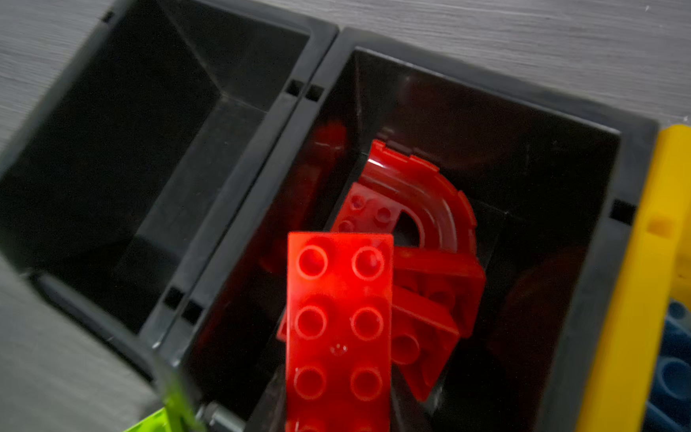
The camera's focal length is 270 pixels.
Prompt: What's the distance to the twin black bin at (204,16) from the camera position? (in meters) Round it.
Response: 0.14

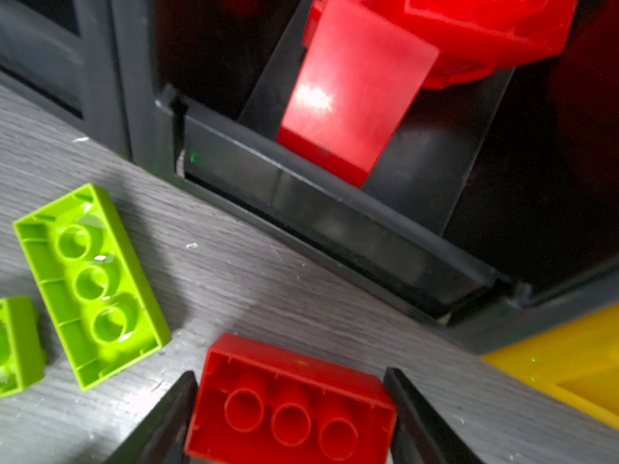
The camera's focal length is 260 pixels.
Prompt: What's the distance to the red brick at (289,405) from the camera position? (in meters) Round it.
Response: 0.08

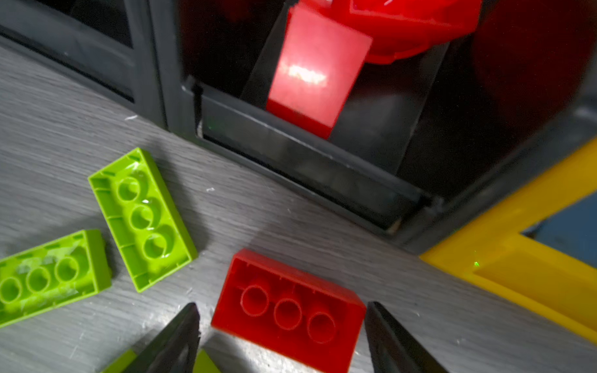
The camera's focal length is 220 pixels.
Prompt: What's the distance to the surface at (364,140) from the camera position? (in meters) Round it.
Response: 0.13

